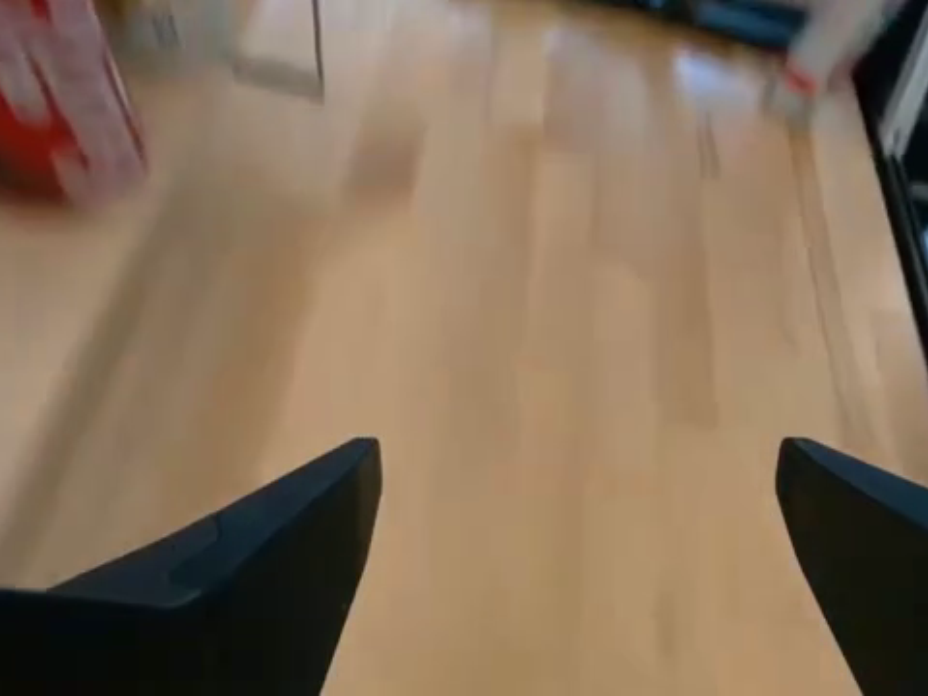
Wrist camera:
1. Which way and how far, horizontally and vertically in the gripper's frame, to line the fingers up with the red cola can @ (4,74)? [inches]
In the end effector's frame, pointing the fingers straight at the red cola can @ (4,74) calls for a shift of 6.1 in to the left and 2.8 in up.
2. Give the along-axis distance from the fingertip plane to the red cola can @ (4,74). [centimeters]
For the fingertips to be even with the red cola can @ (4,74), the arm must advance 9.5 cm.
